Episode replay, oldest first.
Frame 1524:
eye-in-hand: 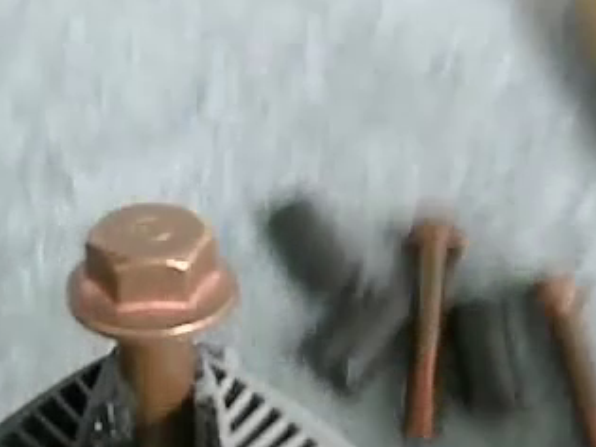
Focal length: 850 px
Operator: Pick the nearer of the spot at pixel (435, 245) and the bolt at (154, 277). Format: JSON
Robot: {"answer": "bolt at (154, 277)"}
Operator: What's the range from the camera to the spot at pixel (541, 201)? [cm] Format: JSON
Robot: {"answer_cm": 31.7}
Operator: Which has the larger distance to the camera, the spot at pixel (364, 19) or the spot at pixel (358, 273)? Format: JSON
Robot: {"answer": "spot at pixel (364, 19)"}
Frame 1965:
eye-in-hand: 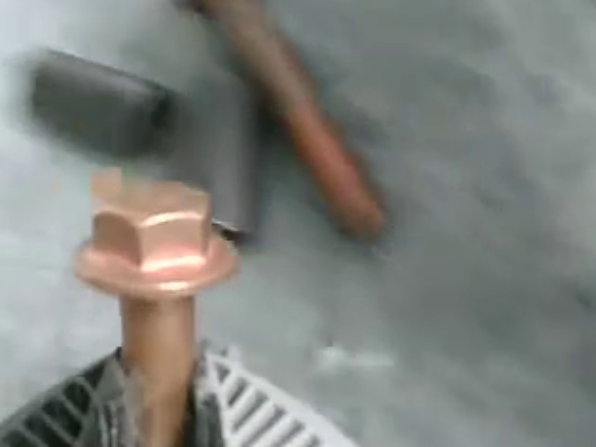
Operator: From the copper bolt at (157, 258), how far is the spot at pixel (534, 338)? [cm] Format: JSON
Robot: {"answer_cm": 9.4}
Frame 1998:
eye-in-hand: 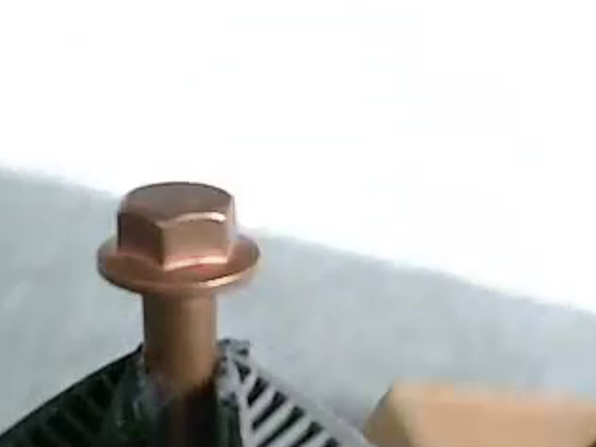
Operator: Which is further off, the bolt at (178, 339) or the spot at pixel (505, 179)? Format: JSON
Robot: {"answer": "spot at pixel (505, 179)"}
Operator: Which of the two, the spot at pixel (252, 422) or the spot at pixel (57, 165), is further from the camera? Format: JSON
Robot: {"answer": "spot at pixel (57, 165)"}
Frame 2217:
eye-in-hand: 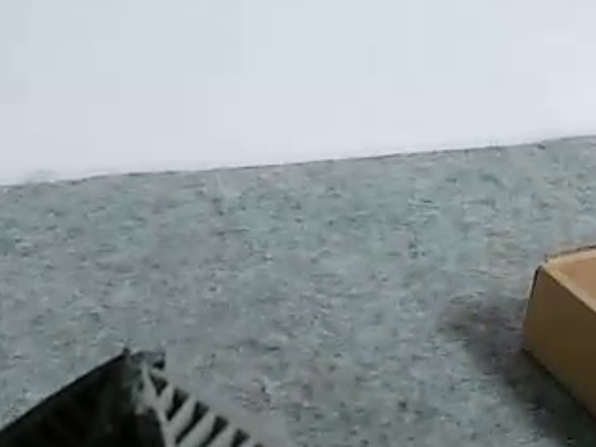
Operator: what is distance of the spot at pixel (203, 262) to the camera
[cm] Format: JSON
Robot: {"answer_cm": 40.0}
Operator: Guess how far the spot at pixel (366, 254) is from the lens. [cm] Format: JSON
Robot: {"answer_cm": 42.0}
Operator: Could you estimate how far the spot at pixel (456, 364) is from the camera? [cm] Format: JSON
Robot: {"answer_cm": 35.1}
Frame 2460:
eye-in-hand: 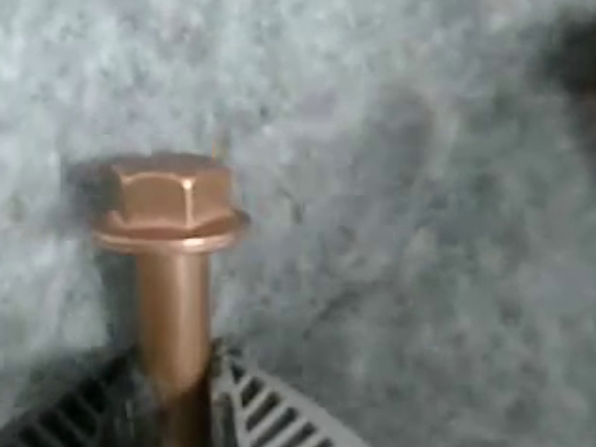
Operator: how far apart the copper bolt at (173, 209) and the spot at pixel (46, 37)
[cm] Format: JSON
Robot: {"answer_cm": 3.1}
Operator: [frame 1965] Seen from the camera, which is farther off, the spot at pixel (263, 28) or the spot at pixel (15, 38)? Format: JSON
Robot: {"answer": "spot at pixel (15, 38)"}
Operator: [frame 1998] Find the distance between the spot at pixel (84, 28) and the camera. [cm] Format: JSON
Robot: {"answer_cm": 43.9}
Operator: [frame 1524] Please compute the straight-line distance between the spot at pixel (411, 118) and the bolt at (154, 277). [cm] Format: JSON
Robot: {"answer_cm": 23.3}
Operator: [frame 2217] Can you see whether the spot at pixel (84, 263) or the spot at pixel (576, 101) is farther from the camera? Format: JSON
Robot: {"answer": "spot at pixel (576, 101)"}
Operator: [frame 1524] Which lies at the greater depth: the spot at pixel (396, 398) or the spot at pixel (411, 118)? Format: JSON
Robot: {"answer": "spot at pixel (411, 118)"}
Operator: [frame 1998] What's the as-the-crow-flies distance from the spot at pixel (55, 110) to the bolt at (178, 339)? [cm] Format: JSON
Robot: {"answer_cm": 37.2}
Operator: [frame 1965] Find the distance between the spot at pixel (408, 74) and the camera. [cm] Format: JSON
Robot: {"answer_cm": 19.5}
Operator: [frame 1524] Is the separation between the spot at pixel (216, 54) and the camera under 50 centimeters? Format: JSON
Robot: {"answer": true}
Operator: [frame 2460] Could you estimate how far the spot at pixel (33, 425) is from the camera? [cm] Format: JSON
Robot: {"answer_cm": 10.3}
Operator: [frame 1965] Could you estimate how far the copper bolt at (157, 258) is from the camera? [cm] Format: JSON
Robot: {"answer_cm": 10.5}
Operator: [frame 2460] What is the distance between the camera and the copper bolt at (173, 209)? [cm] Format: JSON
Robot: {"answer_cm": 10.4}
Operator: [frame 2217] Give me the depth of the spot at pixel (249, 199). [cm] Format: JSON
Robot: {"answer_cm": 45.7}
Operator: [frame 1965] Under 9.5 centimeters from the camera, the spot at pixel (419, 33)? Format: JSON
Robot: {"answer": false}
